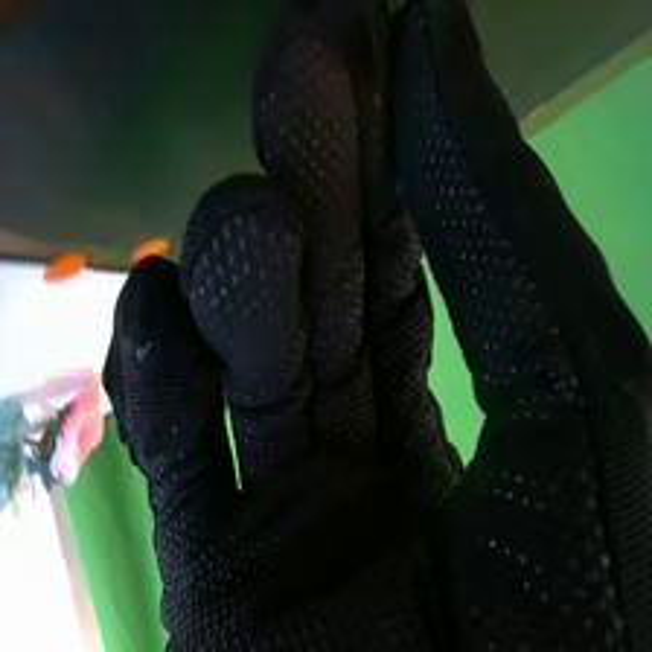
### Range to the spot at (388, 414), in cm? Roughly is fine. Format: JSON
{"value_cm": 10}

